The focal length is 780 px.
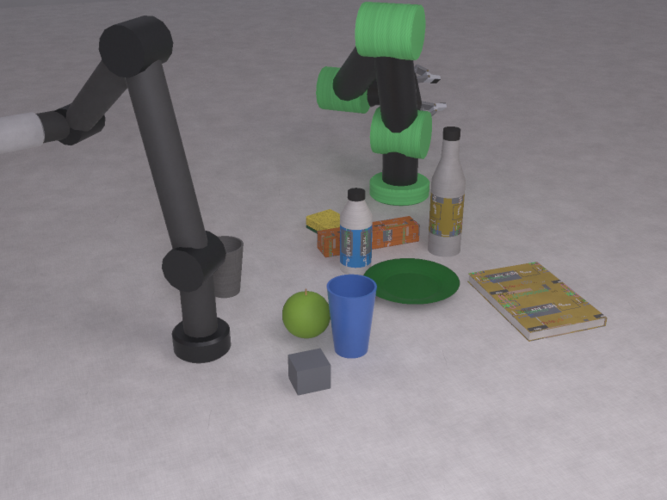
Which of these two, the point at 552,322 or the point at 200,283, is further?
the point at 552,322

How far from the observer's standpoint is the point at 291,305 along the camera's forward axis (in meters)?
1.138

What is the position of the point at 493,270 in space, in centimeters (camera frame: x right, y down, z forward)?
(27.3, 3.5, 132.5)

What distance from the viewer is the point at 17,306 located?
125.2cm

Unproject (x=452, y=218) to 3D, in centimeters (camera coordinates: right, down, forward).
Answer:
(21.0, -5.6, 137.4)

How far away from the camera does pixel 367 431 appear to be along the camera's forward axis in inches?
38.31

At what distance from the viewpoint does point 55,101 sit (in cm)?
234.6

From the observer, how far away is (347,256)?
52.47 inches

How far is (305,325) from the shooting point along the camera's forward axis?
1128mm

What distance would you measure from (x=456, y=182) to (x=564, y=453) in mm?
552

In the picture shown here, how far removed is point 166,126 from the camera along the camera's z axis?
3.230ft

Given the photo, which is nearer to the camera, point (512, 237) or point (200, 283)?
point (200, 283)

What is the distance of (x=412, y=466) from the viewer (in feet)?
3.008

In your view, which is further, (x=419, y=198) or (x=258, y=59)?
(x=258, y=59)

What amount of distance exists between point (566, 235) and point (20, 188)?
1165mm

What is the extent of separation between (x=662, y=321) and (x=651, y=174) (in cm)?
68.0

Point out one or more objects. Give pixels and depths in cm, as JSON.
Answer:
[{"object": "plate", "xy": [413, 280], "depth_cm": 131.8}, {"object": "bottle", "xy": [447, 198], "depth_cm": 135.7}, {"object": "cup", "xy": [351, 313], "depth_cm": 107.5}, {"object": "book", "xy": [535, 301], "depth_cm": 123.0}]

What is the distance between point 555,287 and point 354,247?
1.112 ft
